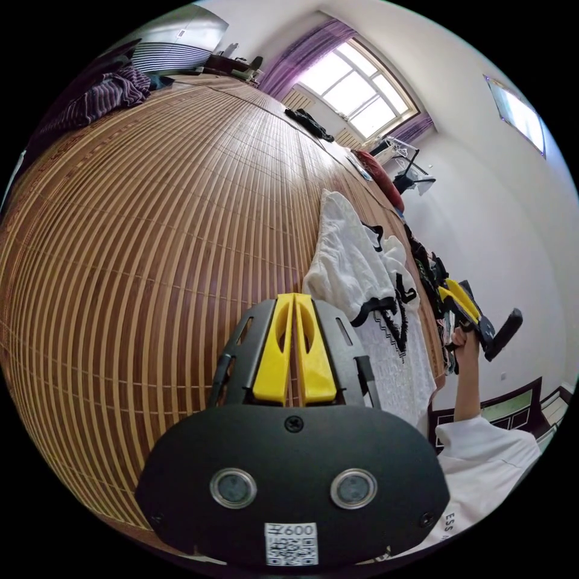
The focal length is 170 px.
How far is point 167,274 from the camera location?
0.470 ft

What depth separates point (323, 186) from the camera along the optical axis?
495mm

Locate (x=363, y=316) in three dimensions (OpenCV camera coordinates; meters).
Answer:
(0.115, 0.035, 0.261)

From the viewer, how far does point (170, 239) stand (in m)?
0.15

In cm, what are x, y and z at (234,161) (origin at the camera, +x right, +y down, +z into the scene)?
(-11.8, -27.2, 27.0)

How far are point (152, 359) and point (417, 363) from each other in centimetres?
74.2

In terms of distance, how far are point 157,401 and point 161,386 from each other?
0.01 meters

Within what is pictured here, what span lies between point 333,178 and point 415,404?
0.90m

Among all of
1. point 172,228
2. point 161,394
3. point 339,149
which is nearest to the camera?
point 161,394

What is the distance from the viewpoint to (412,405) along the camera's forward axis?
14.80 inches

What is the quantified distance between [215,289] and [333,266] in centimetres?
18.4

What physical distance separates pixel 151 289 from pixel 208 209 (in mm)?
134

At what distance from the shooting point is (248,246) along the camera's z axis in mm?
226

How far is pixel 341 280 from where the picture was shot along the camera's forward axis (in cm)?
26.0

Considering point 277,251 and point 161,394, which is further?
point 277,251

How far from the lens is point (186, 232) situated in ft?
0.56

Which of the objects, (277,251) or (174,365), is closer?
(174,365)

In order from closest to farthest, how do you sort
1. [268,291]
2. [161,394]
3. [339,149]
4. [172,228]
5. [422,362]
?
1. [161,394]
2. [172,228]
3. [268,291]
4. [422,362]
5. [339,149]

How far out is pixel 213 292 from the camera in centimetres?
17.3

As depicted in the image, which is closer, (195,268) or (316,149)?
(195,268)

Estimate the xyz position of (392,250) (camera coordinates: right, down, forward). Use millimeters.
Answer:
(414, -185, 623)

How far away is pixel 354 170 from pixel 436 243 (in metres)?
3.20

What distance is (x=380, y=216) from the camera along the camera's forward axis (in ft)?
2.88
